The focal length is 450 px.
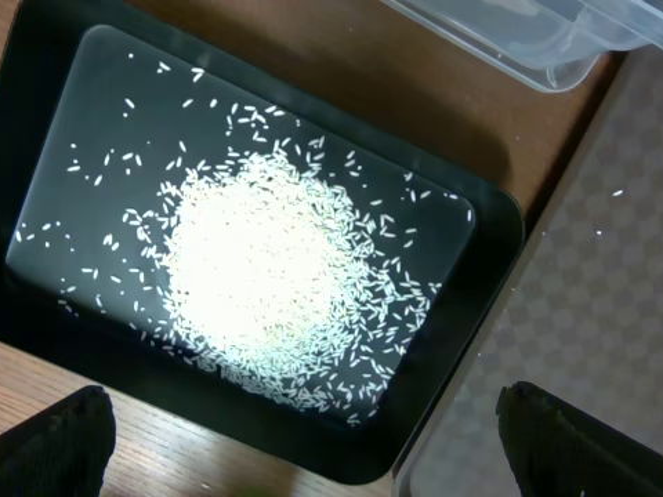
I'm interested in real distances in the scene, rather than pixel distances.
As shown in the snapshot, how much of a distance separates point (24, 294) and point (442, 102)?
27.4 centimetres

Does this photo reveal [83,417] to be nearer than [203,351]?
Yes

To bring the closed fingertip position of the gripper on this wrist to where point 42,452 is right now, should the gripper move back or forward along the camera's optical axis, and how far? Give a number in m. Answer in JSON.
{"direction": "back", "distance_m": 0.027}

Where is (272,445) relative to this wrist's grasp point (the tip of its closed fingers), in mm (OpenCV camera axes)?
(-27, 80, 162)

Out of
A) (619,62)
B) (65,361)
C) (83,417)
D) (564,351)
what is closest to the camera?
(83,417)

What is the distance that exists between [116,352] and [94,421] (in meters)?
0.201

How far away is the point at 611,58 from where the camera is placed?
257 mm

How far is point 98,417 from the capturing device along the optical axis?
87 millimetres

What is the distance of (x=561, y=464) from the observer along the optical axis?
0.255ft

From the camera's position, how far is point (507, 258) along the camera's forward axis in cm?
24.0

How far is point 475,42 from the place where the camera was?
0.810 ft

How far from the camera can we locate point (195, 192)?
0.255 metres

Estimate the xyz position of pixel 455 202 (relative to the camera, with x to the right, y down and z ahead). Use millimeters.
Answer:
(72, -27, 267)

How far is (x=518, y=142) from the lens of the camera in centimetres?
26.4

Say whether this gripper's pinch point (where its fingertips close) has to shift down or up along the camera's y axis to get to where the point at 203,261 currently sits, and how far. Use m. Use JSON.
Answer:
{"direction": "up", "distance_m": 0.026}

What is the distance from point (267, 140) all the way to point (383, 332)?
0.443ft

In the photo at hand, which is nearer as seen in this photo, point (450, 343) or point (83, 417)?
point (83, 417)

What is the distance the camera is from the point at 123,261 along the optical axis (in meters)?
0.261

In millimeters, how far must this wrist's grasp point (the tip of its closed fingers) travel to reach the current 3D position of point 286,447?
186

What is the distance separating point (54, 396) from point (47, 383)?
0.034ft

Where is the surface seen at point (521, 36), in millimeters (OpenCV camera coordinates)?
(100, -113, 243)

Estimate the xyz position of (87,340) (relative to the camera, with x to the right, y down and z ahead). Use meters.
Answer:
(-0.149, 0.056, 0.263)

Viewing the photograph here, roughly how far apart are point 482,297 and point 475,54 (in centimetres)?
13.3

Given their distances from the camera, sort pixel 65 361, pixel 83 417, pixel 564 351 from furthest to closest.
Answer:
1. pixel 564 351
2. pixel 65 361
3. pixel 83 417

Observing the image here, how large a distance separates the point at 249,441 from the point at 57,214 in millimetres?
173

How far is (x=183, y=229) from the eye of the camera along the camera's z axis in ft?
0.850

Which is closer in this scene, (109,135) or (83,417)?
(83,417)
